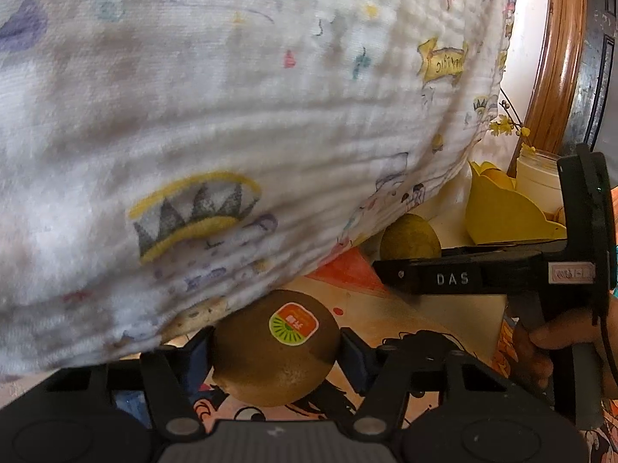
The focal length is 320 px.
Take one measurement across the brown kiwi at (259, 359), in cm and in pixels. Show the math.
Physical span ≈ 5.7 cm
Edges: (216, 384), (334, 318)
Span in pixels = √((334 − 216)² + (384 − 318)²) = 135 px
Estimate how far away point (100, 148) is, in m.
0.05
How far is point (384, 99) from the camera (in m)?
0.10
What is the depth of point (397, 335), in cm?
20.5
